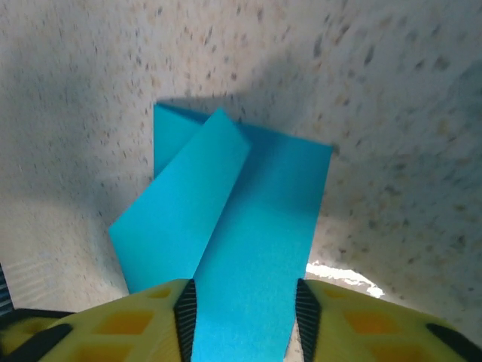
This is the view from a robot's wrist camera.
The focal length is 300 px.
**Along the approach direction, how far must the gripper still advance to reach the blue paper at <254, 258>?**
around 32 mm

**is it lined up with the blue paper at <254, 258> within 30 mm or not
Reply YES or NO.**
YES

